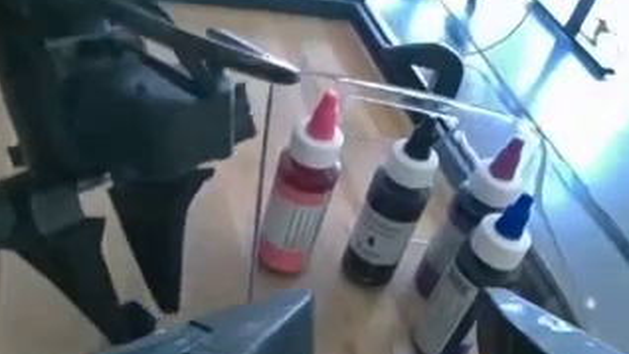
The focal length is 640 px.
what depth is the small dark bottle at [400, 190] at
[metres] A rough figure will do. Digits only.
0.36

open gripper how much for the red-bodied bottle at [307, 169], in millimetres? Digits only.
33

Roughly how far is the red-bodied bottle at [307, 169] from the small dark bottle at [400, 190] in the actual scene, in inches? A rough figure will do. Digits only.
2

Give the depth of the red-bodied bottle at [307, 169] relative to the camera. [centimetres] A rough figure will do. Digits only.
36

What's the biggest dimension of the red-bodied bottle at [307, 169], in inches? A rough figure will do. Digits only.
5

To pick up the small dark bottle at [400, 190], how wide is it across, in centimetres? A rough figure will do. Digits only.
3

